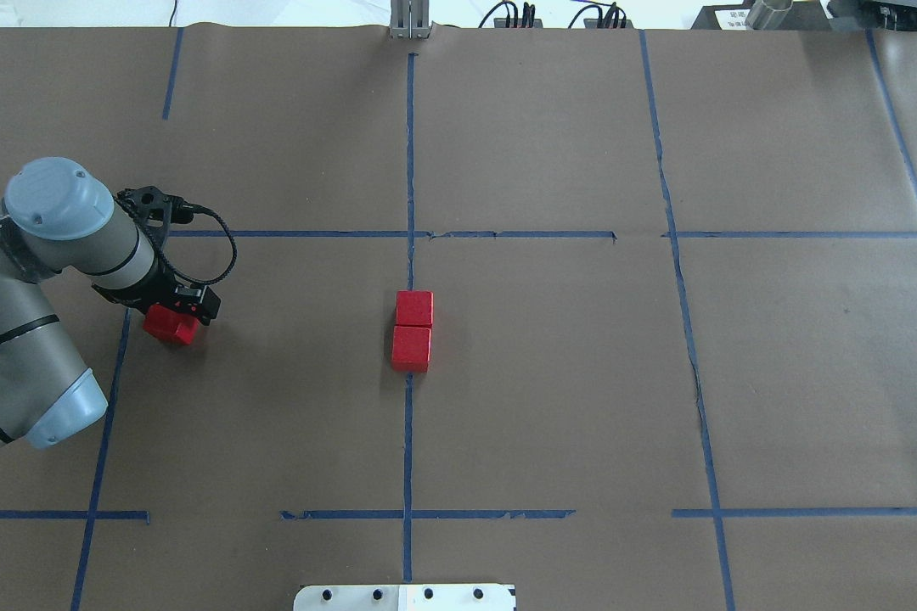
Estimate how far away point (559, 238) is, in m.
0.895
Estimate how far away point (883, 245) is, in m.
0.898
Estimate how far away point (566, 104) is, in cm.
98.4
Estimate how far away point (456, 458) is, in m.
0.783
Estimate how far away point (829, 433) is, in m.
0.796
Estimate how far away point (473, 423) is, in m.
0.796
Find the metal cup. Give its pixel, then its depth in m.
(764, 14), 1.076 m
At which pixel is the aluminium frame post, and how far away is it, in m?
(408, 19), 0.992 m
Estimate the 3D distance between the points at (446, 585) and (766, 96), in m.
0.918
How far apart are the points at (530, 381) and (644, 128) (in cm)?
47.5
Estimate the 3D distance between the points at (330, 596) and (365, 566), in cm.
5.3
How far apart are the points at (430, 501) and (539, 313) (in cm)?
30.2
